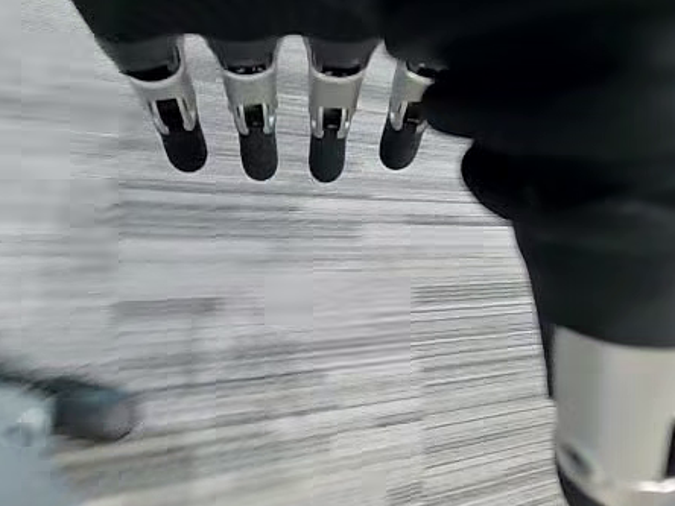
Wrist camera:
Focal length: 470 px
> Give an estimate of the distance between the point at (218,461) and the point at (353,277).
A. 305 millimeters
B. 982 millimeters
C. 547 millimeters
A.
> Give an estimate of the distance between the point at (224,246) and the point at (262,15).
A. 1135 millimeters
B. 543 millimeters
B.
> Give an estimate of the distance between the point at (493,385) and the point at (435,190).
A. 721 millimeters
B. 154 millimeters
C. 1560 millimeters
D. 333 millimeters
D.
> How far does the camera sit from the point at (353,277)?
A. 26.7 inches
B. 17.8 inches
A.
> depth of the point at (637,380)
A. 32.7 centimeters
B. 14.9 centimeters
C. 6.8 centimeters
C.
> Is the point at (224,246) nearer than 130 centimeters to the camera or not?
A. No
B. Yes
B.
